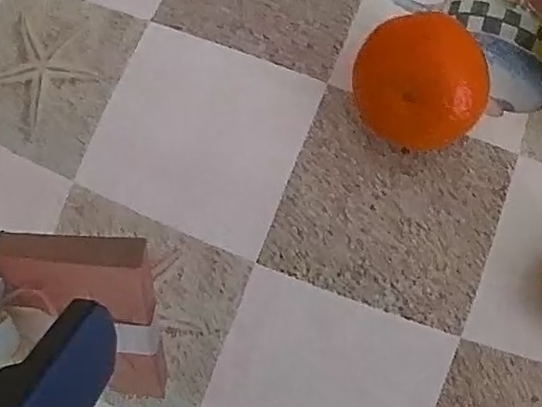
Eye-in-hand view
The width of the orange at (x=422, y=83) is 4 centimeters.
